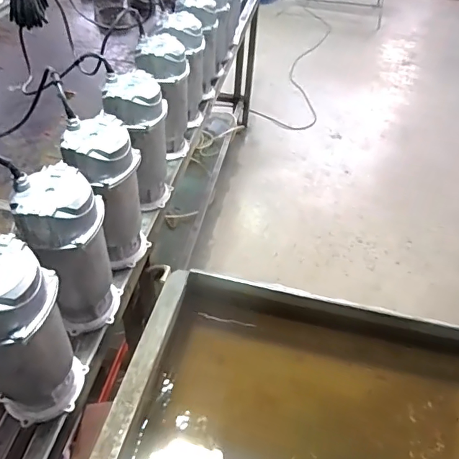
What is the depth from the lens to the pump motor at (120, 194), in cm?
88.5
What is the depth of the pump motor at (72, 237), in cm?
77.6
